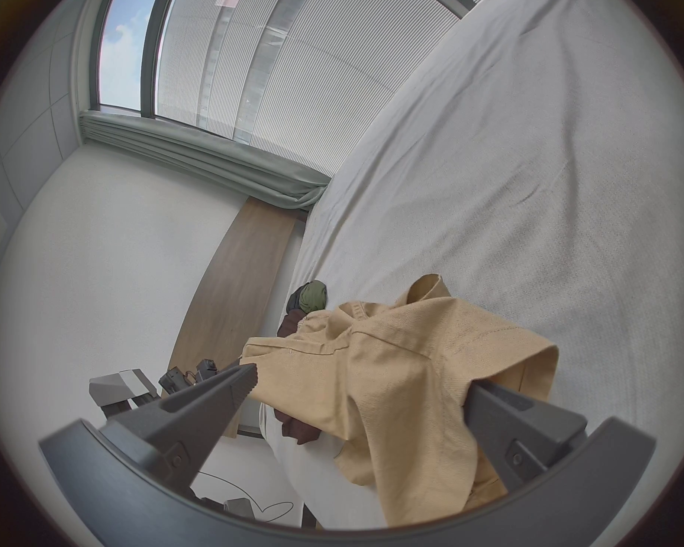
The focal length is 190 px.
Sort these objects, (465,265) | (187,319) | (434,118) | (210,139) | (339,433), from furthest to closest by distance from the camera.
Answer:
(210,139) > (187,319) > (434,118) > (465,265) > (339,433)

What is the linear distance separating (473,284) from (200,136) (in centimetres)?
157.1

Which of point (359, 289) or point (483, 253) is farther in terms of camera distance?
point (359, 289)

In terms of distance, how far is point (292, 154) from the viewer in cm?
118.4

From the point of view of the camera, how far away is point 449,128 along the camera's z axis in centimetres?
26.1

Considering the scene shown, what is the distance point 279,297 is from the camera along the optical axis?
44.46 inches

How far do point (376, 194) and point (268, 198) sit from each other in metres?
1.041

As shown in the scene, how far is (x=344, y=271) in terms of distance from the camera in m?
0.469

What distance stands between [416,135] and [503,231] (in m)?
0.347

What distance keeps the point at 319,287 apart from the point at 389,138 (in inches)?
19.48

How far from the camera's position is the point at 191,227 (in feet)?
3.348

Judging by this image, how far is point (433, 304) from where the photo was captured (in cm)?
12.2

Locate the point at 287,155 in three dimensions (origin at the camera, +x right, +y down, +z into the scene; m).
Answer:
(-0.389, -0.824, 1.194)

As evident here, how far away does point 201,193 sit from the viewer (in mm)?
1145

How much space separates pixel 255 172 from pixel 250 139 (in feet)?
0.906

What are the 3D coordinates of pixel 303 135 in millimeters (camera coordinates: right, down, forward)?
(-250, -885, 1062)

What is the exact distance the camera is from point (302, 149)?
3.761 feet

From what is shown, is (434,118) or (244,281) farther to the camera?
(244,281)

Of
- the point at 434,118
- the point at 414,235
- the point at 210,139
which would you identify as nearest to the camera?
the point at 414,235

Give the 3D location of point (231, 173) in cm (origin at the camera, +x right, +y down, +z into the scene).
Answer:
(-74.8, -66.4, 109.6)

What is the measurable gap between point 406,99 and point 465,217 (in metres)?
0.656

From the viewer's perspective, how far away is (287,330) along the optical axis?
570mm

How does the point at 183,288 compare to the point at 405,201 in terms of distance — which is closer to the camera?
the point at 405,201
